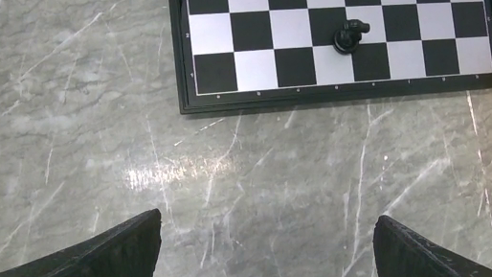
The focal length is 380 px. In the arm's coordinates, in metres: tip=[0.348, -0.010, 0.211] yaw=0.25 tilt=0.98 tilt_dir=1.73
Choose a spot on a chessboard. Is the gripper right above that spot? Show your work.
Chessboard: at (257, 13)
Where the gripper would land: (247, 215)
Error right in the image ≈ 0.005 m
Error up in the image ≈ 0.179 m
Image right, in the arm's axes = (cos(yaw), sin(yaw)) = (cos(0.25), sin(0.25)) = (0.969, 0.247)
Image up, in the arm's axes = (-sin(yaw), cos(yaw)) = (-0.247, 0.969)
Move = error right × image right + error up × image up = 0.005 × (0.969, 0.247) + 0.179 × (-0.247, 0.969) = (-0.039, 0.175) m
New position = tip + move = (0.348, -0.010) + (-0.039, 0.175) = (0.309, 0.165) m
Distance to move = √((-0.039)² + 0.175²) = 0.179 m
Lined up (within 0.02 m)? 0.179 ≥ 0.02, so no
